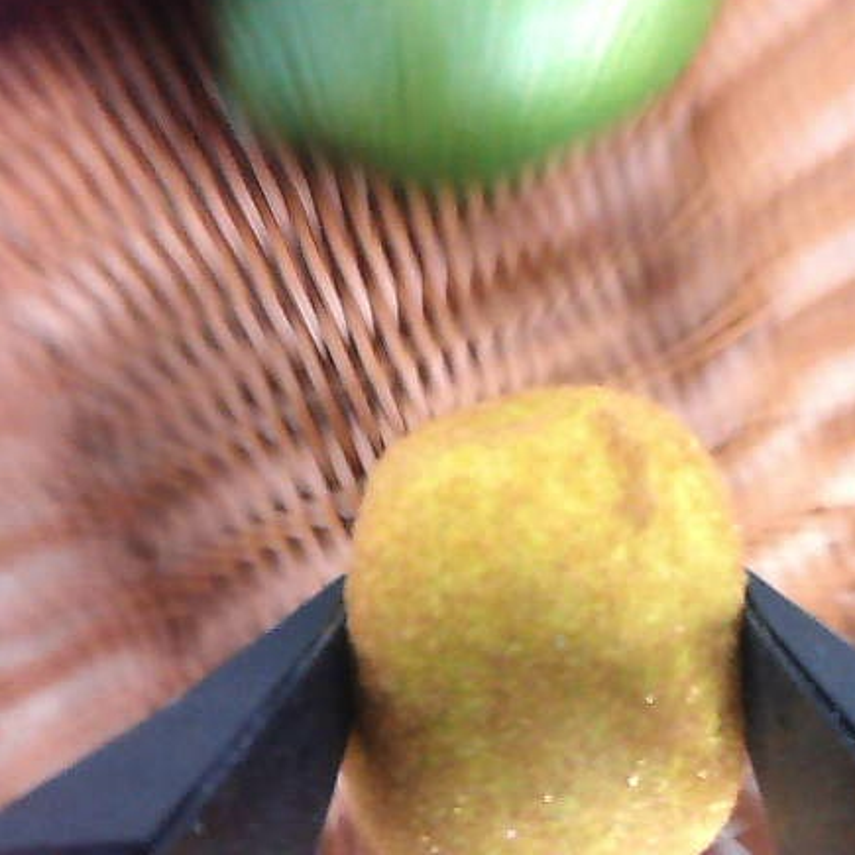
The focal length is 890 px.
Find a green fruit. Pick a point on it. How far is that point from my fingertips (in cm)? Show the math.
Where the fingertips would meet: at (554, 599), depth ≈ 12.3 cm
Green fruit: at (462, 28), depth ≈ 13.4 cm
Ahead = object depth - fingertip depth = 13.4 - 12.3 = 1.1 cm
Right of the fingertips ≈ -1.4 cm
Down from the fingertips ≈ -8.3 cm
Distance = √(ahead² + right² + down²) = √(1.1² + (-1.4)² + (-8.3)²) = 8.5 cm
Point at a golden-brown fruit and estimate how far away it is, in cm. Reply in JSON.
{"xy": [545, 620], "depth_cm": 10.0}
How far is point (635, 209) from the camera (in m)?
0.19
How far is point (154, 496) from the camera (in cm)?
17.9
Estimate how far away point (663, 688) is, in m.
0.10
